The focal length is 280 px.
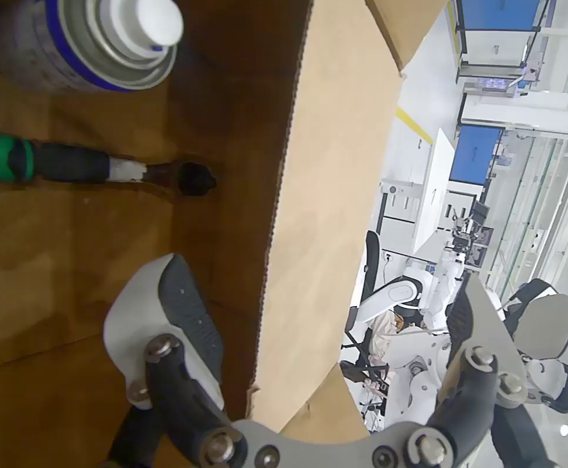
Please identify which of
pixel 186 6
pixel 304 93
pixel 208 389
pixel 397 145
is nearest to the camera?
pixel 208 389

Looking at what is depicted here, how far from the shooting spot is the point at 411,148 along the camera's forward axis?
3.349 m

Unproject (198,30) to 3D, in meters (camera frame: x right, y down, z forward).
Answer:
(-0.056, -0.135, 0.204)

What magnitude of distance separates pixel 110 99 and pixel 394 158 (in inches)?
119.28

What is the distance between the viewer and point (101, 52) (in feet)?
0.349

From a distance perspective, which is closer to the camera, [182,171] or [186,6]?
[186,6]

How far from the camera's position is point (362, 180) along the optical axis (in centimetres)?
17.3

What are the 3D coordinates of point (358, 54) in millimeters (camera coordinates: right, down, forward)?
(34, -83, 131)

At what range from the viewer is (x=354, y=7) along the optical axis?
11.9cm

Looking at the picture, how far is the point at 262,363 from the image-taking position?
4.92 inches

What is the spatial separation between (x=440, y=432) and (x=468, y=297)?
0.058m

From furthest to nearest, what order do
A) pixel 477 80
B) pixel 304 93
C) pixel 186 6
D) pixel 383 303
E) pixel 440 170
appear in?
pixel 477 80 > pixel 383 303 > pixel 440 170 > pixel 186 6 > pixel 304 93

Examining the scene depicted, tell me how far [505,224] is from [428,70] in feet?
13.766

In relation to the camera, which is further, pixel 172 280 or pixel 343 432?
pixel 343 432

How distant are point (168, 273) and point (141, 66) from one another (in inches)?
3.09

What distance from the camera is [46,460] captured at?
0.443 feet

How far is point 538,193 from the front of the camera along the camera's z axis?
193.74 inches

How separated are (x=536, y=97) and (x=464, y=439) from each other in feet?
21.075

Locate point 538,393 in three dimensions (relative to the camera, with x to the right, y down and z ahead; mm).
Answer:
(235, 148, 206)

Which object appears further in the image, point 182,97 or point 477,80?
point 477,80

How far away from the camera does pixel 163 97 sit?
0.231 metres

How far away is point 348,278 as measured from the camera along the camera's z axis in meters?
0.195

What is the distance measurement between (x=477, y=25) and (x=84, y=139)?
16.608 feet
